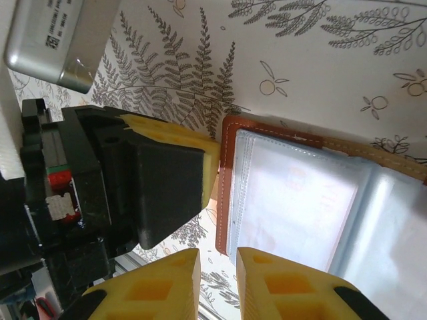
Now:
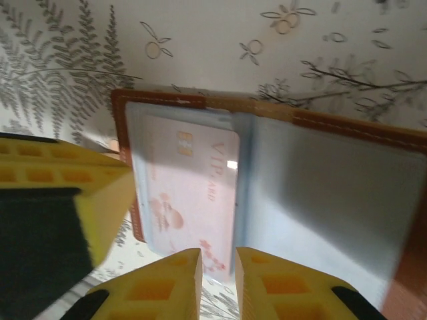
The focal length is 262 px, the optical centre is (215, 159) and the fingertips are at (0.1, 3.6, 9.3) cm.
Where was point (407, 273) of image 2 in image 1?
out of view
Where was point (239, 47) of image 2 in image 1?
[362, 100]
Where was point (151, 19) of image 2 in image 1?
[272, 60]
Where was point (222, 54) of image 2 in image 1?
[341, 103]
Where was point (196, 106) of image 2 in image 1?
[312, 144]
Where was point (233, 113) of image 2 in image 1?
[352, 157]
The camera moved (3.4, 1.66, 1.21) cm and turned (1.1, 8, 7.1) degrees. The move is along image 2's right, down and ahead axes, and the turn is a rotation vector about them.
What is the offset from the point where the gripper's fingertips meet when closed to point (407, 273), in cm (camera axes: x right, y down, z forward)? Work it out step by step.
In image 1: out of view, so can't triangulate
Estimated depth ≈ 10.1 cm
Right of the camera = (x − centre x) × depth ÷ focal length = (407 − 215) × 10.1 ÷ 262 = 7.4 cm
Down from the camera = (y − centre y) × depth ÷ focal length = (273 − 159) × 10.1 ÷ 262 = 4.4 cm
Offset = (right, down, depth) − fingertips = (7.4, 4.4, 10.1) − (0.1, 3.6, 9.3) = (7.3, 0.8, 0.8) cm
Is that point where the fingertips would close? no
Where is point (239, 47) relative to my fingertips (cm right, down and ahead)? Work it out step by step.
In image 1: (362, 100)
Lens distortion: small
Without the rotation = (362, 100) rotated by (-1.1, -8, -7.1) degrees = (309, 94)
Shift in x = 309 − 239 = 70 px
Pixels from centre = 309 − 215 = 94 px
Depth = (focal length × move right − pixels from centre × move ahead) ÷ shift = (262 × 3.4 − 94 × 1.21) ÷ 70 = (890.8 − 113.74) ÷ 70 = 777.06 ÷ 70 = 11.1 cm
Right of the camera = (x − centre x) × depth ÷ focal length = (239 − 215) × 11.1 ÷ 262 = 1.0 cm
Down from the camera = (y − centre y) × depth ÷ focal length = (47 − 159) × 11.1 ÷ 262 = -4.7 cm
Offset = (right, down, depth) − fingertips = (1.0, -4.7, 11.1) − (0.1, 3.6, 9.3) = (0.9, -8.3, 1.8) cm
Is that point where the fingertips would close? no
